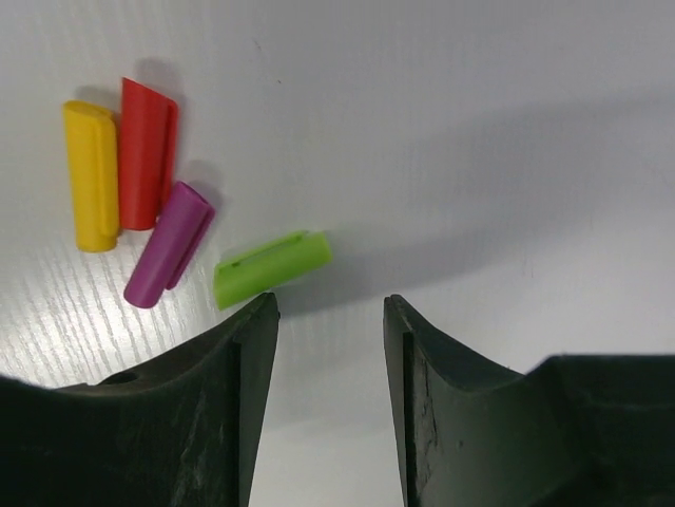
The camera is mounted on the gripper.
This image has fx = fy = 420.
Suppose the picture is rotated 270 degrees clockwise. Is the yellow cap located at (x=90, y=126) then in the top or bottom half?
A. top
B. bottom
B.
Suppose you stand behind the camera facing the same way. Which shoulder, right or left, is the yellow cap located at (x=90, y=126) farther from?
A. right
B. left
A.
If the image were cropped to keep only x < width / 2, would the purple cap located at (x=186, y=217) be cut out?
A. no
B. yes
A.
